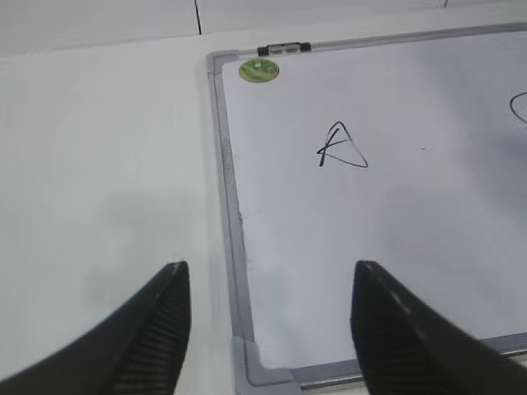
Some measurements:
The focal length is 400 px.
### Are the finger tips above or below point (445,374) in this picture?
above

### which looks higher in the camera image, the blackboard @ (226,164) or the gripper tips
the blackboard @ (226,164)

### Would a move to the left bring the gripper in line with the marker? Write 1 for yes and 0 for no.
0

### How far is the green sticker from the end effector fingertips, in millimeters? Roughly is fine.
356

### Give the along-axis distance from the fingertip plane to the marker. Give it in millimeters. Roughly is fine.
382

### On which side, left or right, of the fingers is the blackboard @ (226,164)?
left

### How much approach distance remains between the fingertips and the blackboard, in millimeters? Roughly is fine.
250

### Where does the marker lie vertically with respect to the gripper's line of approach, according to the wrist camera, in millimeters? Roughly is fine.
up: 49

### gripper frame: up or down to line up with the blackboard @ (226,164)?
down

